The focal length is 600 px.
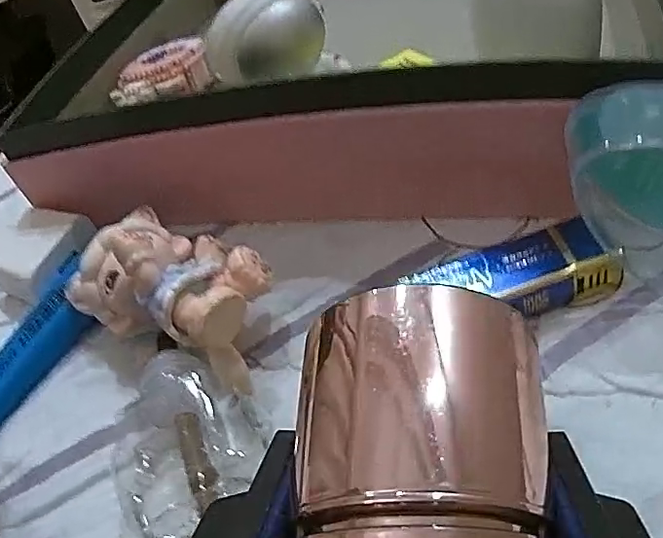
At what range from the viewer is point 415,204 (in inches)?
8.00

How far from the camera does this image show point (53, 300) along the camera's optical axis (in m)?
0.218

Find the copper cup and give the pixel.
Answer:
(418, 420)

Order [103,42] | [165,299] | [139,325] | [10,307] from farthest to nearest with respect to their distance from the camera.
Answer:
[103,42], [10,307], [139,325], [165,299]

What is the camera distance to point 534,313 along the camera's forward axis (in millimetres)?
167

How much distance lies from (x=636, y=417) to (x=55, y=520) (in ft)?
0.579

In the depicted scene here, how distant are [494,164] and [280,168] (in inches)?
2.88

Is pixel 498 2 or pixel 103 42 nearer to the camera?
pixel 498 2

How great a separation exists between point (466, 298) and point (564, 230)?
83 millimetres

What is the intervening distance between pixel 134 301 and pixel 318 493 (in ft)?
0.385

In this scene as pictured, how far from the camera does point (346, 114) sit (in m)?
0.182

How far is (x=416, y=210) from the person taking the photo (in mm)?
206

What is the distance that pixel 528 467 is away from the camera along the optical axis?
3.45 inches

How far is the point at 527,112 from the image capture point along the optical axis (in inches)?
6.40

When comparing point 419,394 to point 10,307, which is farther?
point 10,307

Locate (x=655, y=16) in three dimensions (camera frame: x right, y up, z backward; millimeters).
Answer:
(124, 103, -198)

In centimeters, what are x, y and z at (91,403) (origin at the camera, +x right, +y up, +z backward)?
(-8.5, -4.5, -19.5)

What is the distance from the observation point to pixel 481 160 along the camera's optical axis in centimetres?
18.1
